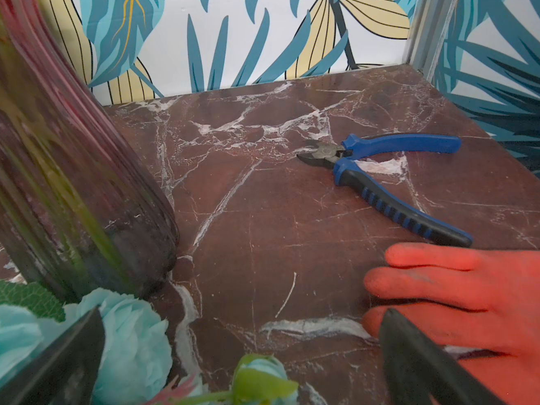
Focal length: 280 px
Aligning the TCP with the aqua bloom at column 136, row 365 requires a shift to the left.
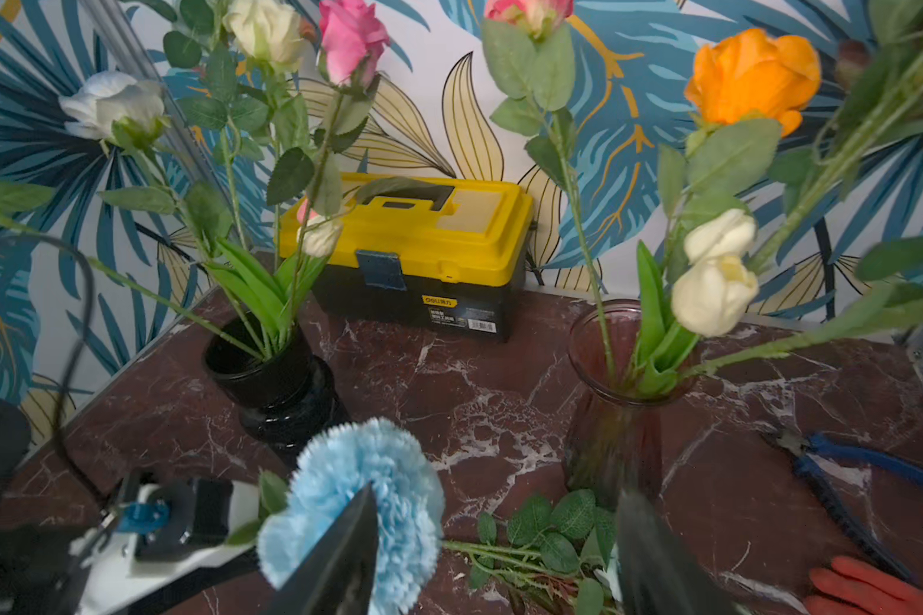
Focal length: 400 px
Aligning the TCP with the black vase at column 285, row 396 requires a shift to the left.
